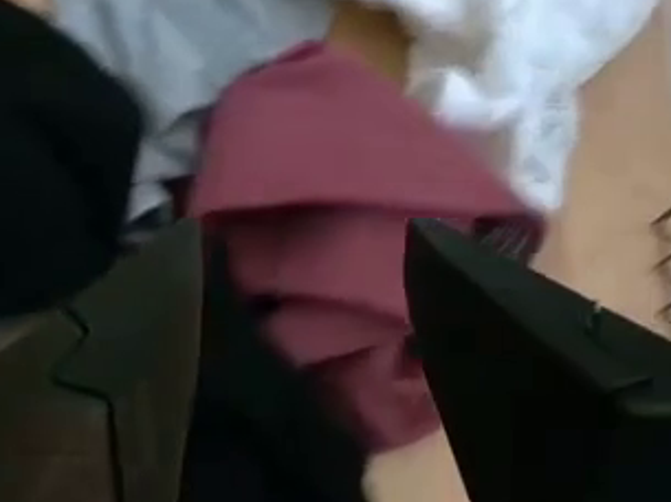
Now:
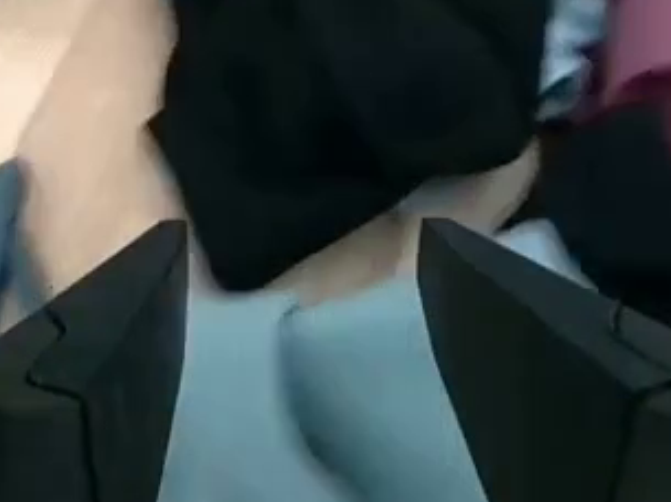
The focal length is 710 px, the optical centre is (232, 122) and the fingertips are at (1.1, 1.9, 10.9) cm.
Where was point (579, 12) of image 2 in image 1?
[171, 148]
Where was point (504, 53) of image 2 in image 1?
[88, 187]
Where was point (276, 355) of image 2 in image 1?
out of view
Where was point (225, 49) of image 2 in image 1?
out of view
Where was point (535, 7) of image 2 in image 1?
[127, 142]
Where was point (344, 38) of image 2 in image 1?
out of view
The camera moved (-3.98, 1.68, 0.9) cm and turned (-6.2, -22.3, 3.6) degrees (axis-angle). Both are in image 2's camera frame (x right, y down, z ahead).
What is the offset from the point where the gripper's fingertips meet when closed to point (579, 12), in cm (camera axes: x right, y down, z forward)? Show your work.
Match in image 1: (171, 148)
Lens distortion: small
With the camera's turn undone = (171, 148) rotated by (6.2, 22.3, -3.6) degrees = (454, 64)
Shift in x = 454 - 579 = -125 px
Pixels from centre = 454 - 232 = 222 px
Depth = (focal length * move right - pixels from centre * move ahead) / shift = (710 * (-3.98) - 222 * 0.9) / (-125) = (-2825.8 - 199.8) / (-125) = -3025.6 / (-125) = 24.2 cm
Right of the camera = (x - centre x) * depth / focal length = (579 - 232) * 24.2 / 710 = 11.8 cm
Down from the camera = (y - centre y) * depth / focal length = (12 - 122) * 24.2 / 710 = -3.7 cm
From the fingertips = (right, down, depth) - fingertips = (11.8, -3.7, 24.2) - (1.1, 1.9, 10.9) = (10.7, -5.6, 13.3) cm
If I closed now, would that point be between the fingertips? no
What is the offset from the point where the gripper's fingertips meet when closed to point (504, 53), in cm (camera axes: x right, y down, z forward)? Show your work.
Match in image 1: (88, 187)
Lens distortion: small
With the camera's turn undone = (88, 187) rotated by (6.2, 22.3, -3.6) degrees = (370, 109)
Shift in x = 370 - 504 = -134 px
Pixels from centre = 370 - 232 = 138 px
Depth = (focal length * move right - pixels from centre * move ahead) / shift = (710 * (-3.98) - 138 * 0.9) / (-134) = (-2825.8 - 124.2) / (-134) = -2950 / (-134) = 22.0 cm
Right of the camera = (x - centre x) * depth / focal length = (504 - 232) * 22.0 / 710 = 8.4 cm
Down from the camera = (y - centre y) * depth / focal length = (53 - 122) * 22.0 / 710 = -2.1 cm
From the fingertips = (right, down, depth) - fingertips = (8.4, -2.1, 22.0) - (1.1, 1.9, 10.9) = (7.3, -4.0, 11.1) cm
If I closed now, would that point be between the fingertips? no
